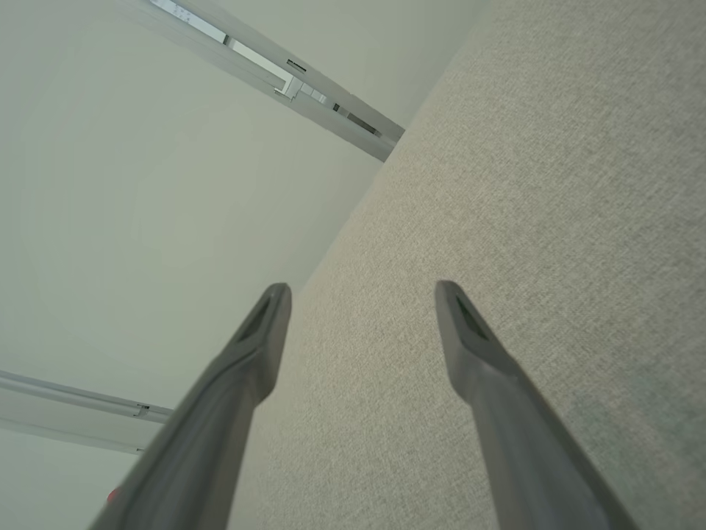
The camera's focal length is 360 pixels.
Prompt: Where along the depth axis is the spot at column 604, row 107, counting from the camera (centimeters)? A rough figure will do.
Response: about 18 centimeters

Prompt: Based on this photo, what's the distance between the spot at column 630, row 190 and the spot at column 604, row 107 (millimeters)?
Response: about 53 millimeters

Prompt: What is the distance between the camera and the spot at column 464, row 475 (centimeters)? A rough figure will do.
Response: about 17 centimeters

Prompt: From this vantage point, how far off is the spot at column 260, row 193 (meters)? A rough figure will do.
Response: about 0.75 meters

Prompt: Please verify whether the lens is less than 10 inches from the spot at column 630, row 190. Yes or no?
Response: yes

